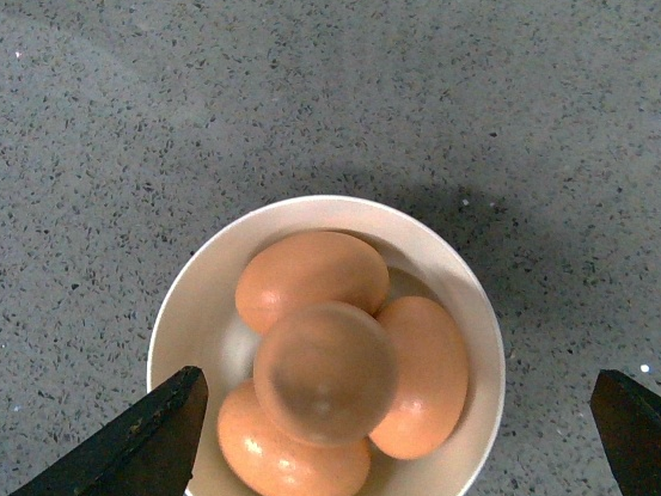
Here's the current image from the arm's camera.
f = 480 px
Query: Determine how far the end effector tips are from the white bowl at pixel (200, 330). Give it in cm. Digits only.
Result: 9.9
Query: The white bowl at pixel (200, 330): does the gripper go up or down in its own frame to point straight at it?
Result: down
